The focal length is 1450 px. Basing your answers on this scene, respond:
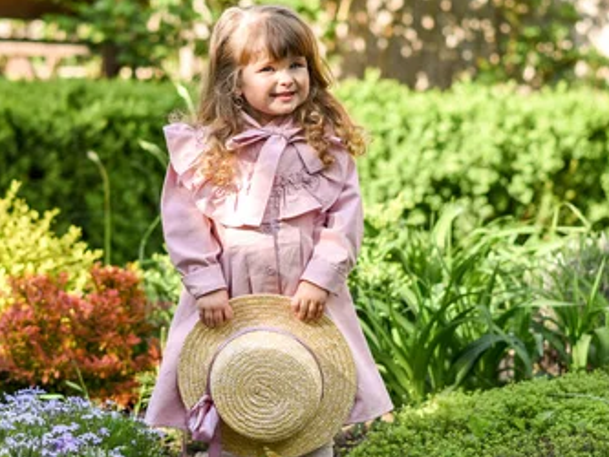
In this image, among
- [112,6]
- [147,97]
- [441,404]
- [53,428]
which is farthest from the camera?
[112,6]

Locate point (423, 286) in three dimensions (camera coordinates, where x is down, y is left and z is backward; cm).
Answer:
(22, -46, -561)

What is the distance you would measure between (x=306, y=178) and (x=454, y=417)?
94 centimetres

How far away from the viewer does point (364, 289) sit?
5.69 m

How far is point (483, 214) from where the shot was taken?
7805 millimetres

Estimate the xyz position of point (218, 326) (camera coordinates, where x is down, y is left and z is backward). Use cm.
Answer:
(28, 25, -414)

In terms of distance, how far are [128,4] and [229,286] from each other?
518cm

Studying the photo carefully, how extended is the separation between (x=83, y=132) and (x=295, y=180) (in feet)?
10.2

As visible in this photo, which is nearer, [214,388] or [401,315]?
[214,388]

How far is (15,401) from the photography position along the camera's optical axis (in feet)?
13.9

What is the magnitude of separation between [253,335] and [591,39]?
6.00 meters

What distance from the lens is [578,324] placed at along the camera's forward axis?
5.24m

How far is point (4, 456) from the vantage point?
3.64m

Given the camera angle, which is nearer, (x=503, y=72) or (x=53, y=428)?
(x=53, y=428)

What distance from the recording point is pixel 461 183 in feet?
25.8

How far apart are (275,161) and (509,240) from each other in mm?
2667

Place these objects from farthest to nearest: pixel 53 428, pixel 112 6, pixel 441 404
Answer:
pixel 112 6 > pixel 441 404 > pixel 53 428

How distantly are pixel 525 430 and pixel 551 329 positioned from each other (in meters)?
1.15

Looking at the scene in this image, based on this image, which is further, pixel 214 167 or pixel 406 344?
pixel 406 344

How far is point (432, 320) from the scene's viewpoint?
5024mm

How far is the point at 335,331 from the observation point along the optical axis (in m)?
4.19

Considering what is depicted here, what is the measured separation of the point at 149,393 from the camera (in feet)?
17.7

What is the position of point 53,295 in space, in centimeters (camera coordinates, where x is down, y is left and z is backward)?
(26, 96, -556)
